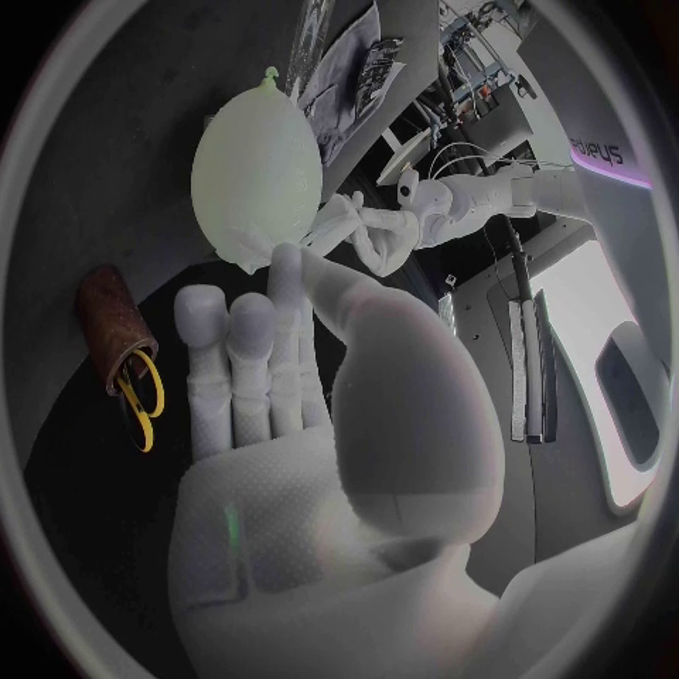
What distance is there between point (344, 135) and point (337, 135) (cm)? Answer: 2.4
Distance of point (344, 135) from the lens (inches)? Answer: 13.8
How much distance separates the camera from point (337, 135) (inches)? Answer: 13.4
